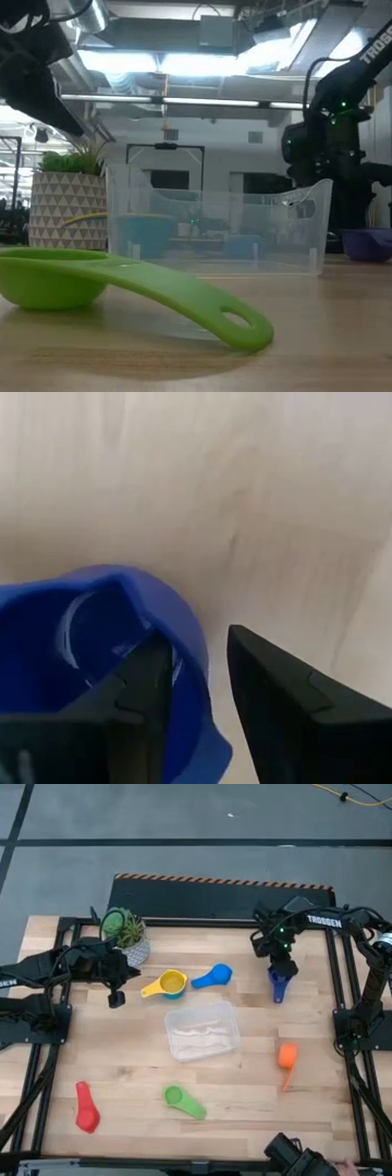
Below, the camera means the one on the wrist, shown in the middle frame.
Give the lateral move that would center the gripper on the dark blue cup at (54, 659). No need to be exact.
left: 0.05m
